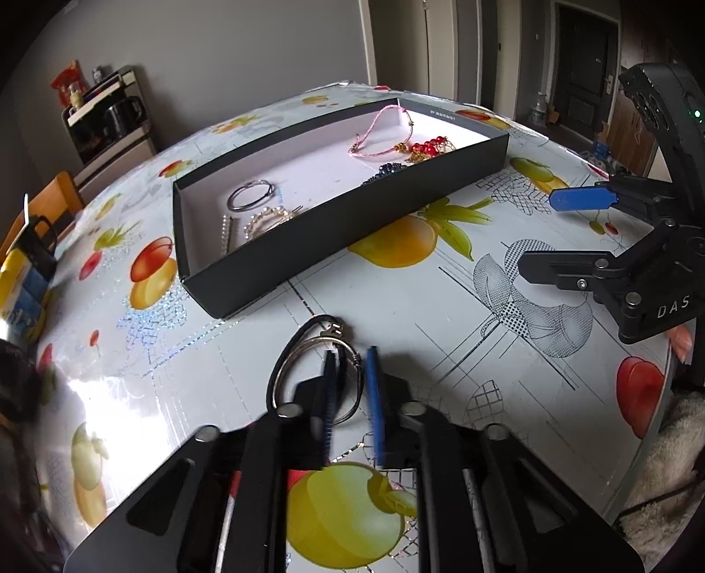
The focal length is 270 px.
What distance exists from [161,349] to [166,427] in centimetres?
5.6

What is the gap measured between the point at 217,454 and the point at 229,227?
0.650 feet

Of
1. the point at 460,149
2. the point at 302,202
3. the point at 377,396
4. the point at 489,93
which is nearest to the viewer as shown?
the point at 377,396

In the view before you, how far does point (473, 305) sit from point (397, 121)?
0.29 m

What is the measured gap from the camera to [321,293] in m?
0.16

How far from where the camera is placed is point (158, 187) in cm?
32.6

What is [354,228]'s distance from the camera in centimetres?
17.4

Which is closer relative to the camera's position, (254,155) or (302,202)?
(302,202)

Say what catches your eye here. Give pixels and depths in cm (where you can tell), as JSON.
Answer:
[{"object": "pink cord bracelet", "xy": [383, 132]}, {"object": "white floor", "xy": [367, 297], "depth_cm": 15.6}, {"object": "silver ring bangle", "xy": [251, 195]}, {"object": "black cord", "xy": [304, 357]}]

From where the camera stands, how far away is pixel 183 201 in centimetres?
22.6

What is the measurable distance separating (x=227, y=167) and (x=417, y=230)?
205 mm

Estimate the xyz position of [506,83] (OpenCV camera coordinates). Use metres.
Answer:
(1.772, -2.393, 2.044)

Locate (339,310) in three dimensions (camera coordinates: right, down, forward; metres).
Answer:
(-0.007, 0.010, 0.153)

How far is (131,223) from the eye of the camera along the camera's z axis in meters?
0.27

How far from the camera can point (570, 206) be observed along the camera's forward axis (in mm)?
156

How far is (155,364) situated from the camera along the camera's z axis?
14.1cm

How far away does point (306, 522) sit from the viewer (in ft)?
0.28

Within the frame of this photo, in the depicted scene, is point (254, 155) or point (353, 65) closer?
point (254, 155)
